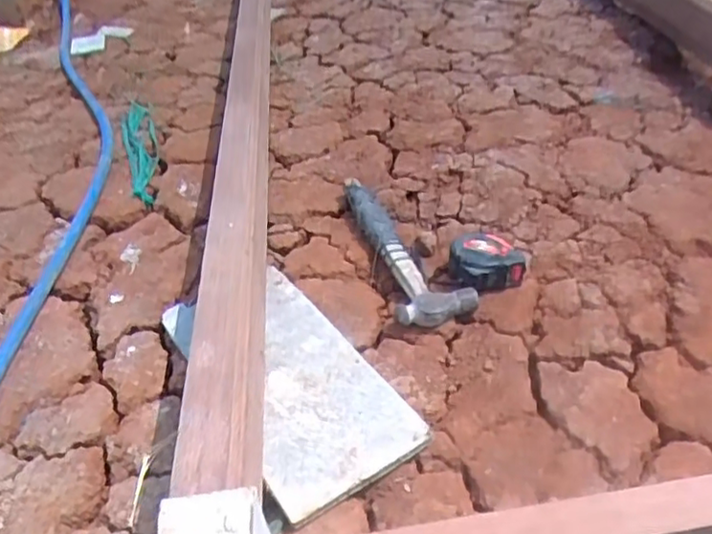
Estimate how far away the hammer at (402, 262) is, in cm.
85.2
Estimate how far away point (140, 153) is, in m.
1.048
